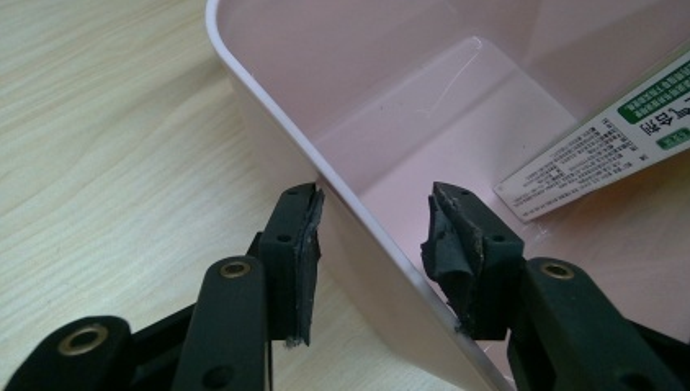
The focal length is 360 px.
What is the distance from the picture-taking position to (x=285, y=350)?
18.7cm

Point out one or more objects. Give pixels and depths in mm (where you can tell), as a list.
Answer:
- table (103, 162): 212 mm
- pink box (342, 202)

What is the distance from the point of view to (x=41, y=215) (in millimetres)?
198

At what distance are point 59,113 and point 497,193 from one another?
0.922 feet

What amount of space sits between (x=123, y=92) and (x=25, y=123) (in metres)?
0.058

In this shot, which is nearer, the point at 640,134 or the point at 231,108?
the point at 640,134

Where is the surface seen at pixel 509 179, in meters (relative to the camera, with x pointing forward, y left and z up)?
(0.212, -0.098, 0.010)

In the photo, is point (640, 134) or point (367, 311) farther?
point (367, 311)

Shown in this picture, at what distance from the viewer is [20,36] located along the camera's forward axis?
9.27 inches

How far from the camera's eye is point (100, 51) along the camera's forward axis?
0.780 feet

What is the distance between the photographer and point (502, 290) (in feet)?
0.239

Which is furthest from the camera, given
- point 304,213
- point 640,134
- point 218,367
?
point 640,134

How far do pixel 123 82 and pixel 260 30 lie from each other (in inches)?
6.56

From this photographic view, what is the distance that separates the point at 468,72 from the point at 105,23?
0.856 feet

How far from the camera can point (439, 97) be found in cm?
25.1

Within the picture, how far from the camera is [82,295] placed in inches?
7.34

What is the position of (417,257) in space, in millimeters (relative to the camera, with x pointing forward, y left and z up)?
(211, -43, -37)

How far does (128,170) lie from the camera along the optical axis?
0.212 metres
